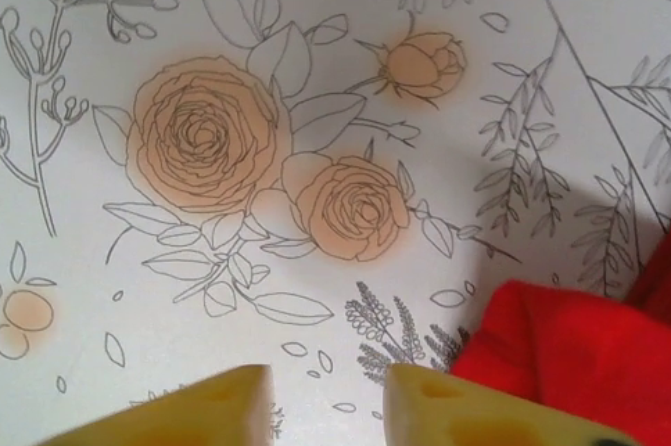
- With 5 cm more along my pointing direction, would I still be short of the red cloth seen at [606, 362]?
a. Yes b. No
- b.
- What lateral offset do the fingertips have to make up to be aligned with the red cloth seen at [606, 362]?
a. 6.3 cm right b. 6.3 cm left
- a.
